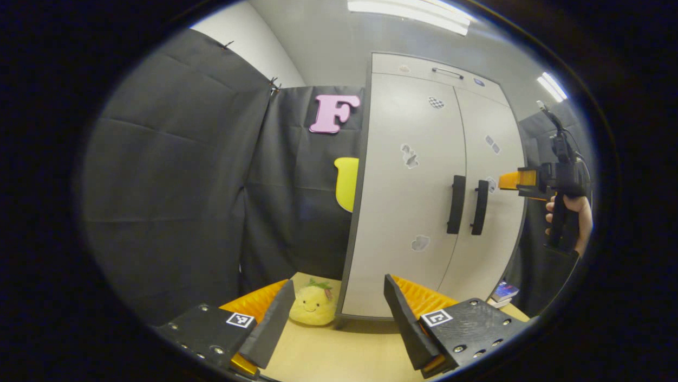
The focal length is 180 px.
How far from the camera would you say the spot at pixel x=290, y=140 is? Use cm. A rough figure will do.

Approx. 48cm.

Which of these two is further from the camera: the spot at pixel x=461, y=204, the spot at pixel x=433, y=201?

The spot at pixel x=433, y=201.

Give me the range from the camera to the spot at pixel x=249, y=210. Use cm. A rough figure will do.

Approx. 45cm.

From the camera's point of view, which is nearer: the spot at pixel x=347, y=267 or the spot at pixel x=200, y=181?

The spot at pixel x=347, y=267.

Can you tell how far the spot at pixel x=362, y=229 is from the camera? Use cm. A rough figure will do.

Approx. 21cm.

What distance is there between the spot at pixel x=200, y=181 and the spot at pixel x=347, y=267? Use cm. A rough figure will do.

Approx. 37cm.

If you measured straight from the spot at pixel x=362, y=229 to the spot at pixel x=290, y=140 with a ruler, what would you get? Use cm. A rough figure will do.

Approx. 40cm.

